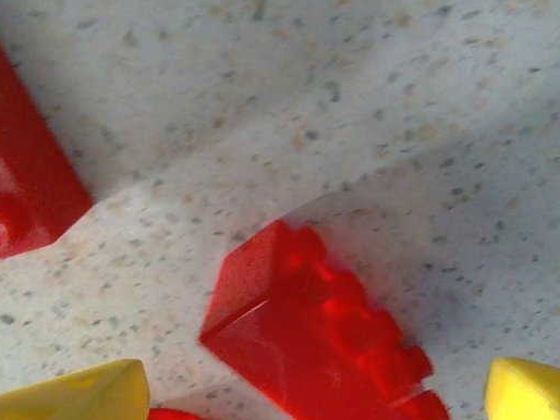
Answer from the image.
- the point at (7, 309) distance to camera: 5 in
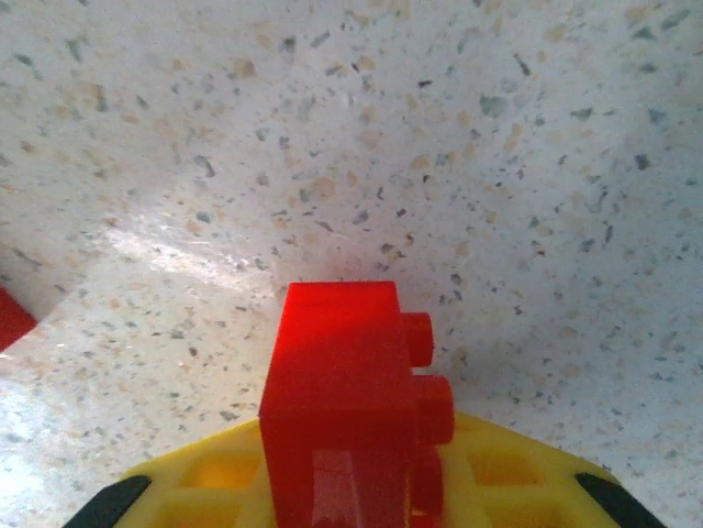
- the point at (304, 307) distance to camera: 3 in
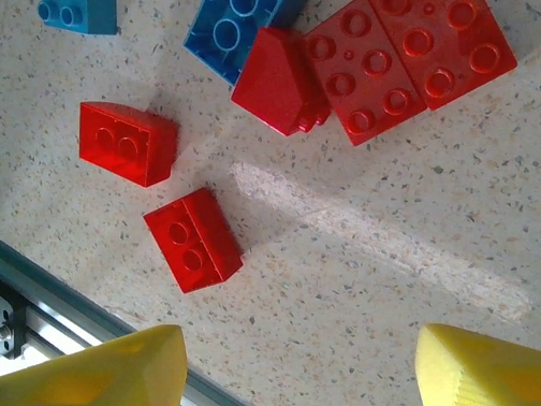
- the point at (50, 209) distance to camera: 12 in
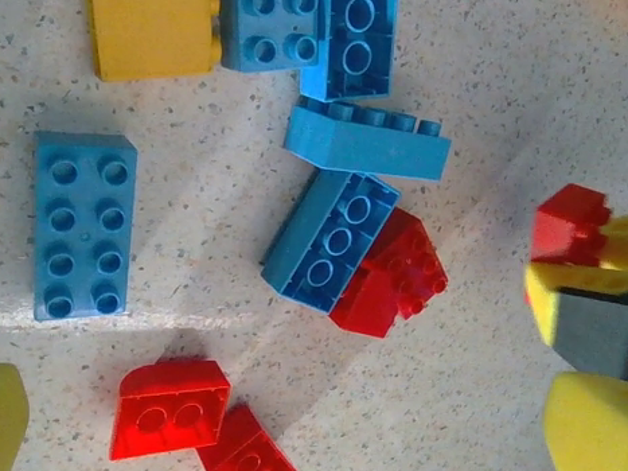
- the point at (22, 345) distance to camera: 8 in
